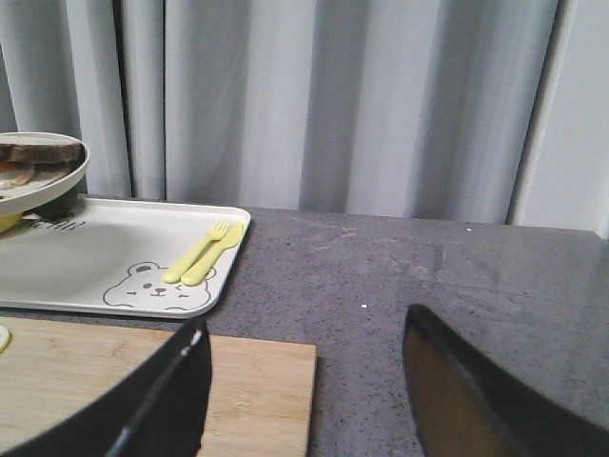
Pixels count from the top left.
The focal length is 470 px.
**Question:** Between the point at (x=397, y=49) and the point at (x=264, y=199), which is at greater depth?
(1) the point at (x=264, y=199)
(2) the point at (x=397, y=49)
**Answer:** 1

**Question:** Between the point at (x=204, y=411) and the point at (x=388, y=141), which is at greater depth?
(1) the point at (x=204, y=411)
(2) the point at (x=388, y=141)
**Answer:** 2

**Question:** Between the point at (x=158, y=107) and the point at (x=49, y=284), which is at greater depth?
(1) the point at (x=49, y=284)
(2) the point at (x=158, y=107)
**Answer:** 2

